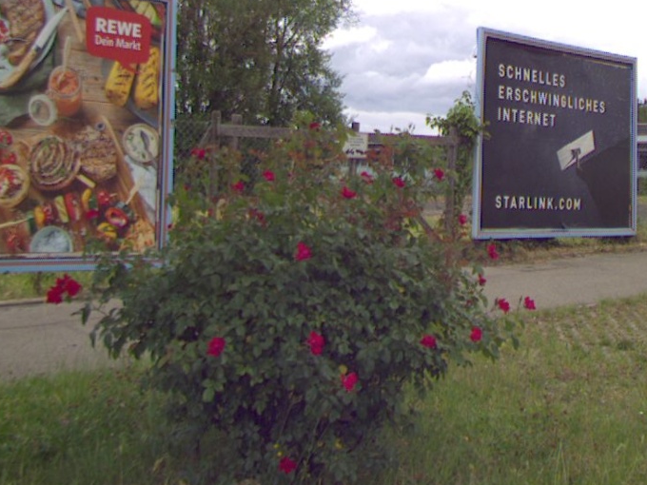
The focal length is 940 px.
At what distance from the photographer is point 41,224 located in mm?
9298

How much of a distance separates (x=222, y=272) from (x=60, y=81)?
5.87 m

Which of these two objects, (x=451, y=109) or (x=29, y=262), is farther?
(x=451, y=109)

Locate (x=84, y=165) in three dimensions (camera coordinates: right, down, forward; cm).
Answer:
(-235, -74, 953)

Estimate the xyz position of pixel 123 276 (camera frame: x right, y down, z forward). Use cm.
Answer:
(-91, 14, 444)

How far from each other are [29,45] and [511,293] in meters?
5.40

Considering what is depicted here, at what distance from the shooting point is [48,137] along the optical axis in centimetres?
930

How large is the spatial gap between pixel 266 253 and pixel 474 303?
17.8ft

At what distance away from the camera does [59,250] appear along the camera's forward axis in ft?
30.9

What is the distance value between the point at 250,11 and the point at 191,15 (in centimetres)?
223

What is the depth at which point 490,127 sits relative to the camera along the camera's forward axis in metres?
12.7

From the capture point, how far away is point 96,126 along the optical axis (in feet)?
31.3

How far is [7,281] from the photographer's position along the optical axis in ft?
32.5

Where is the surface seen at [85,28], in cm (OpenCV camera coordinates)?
(-236, -207, 944)

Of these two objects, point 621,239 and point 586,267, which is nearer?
point 586,267

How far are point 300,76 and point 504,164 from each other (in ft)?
93.4

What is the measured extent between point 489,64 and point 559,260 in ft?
9.18

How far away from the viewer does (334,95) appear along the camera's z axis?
39726 mm

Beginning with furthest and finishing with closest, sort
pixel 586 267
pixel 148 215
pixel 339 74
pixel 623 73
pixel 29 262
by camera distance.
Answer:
pixel 339 74 → pixel 623 73 → pixel 586 267 → pixel 148 215 → pixel 29 262

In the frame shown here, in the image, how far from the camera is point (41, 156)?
9.28 m

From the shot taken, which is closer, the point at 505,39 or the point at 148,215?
the point at 148,215

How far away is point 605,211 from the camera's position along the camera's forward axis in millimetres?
14541

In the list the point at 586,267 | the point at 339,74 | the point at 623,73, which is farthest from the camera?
the point at 339,74
